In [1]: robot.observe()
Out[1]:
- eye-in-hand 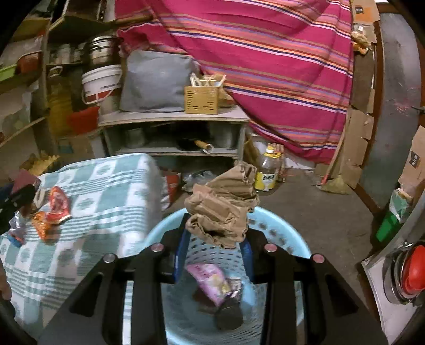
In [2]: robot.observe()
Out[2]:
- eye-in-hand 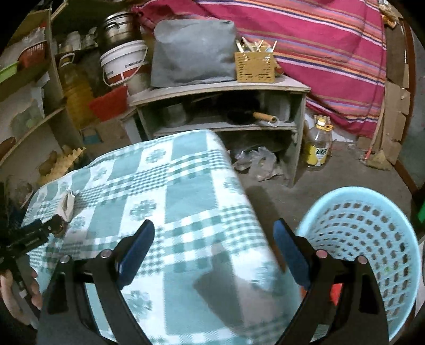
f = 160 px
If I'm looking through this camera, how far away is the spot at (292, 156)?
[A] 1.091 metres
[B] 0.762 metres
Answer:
B
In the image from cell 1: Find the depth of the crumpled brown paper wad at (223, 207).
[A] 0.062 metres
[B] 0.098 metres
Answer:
B
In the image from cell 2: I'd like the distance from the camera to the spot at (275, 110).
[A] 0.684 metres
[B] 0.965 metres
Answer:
A
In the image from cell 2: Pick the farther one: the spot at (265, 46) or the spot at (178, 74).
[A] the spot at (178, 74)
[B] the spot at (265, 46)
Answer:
A
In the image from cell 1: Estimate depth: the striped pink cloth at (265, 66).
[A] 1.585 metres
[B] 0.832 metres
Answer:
B
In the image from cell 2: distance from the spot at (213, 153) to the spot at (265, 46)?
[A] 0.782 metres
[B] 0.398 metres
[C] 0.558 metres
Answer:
C
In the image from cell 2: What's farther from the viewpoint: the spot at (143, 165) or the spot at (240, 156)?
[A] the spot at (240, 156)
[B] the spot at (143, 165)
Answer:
A
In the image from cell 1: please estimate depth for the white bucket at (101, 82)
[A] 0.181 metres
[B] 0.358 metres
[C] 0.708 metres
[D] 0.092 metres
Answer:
C
